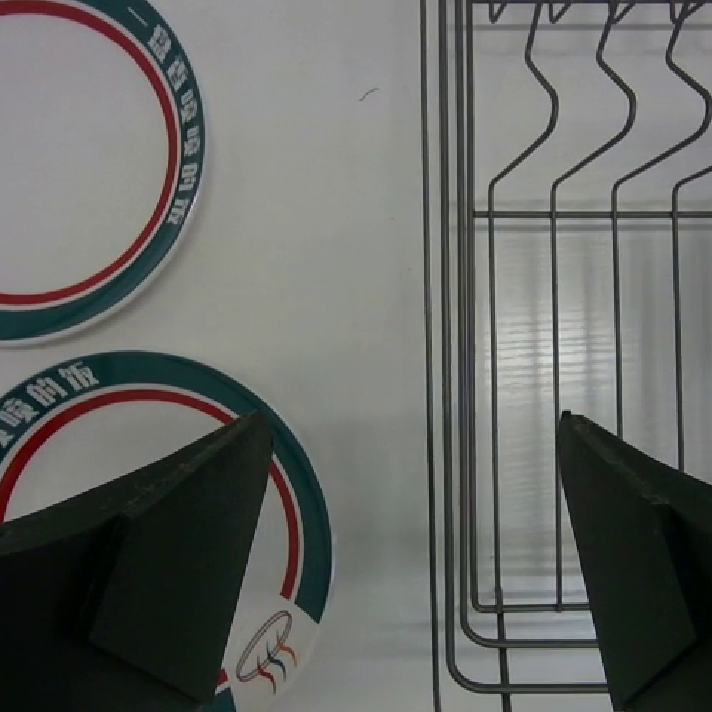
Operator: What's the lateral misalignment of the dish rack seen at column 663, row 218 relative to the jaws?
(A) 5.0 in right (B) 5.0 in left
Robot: (A) 5.0 in right
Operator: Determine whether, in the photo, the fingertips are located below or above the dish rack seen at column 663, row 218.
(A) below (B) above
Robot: (A) below
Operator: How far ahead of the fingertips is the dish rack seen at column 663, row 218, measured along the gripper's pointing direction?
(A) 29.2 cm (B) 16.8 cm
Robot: (B) 16.8 cm
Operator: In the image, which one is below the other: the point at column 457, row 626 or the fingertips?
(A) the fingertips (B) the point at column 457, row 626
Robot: (B) the point at column 457, row 626
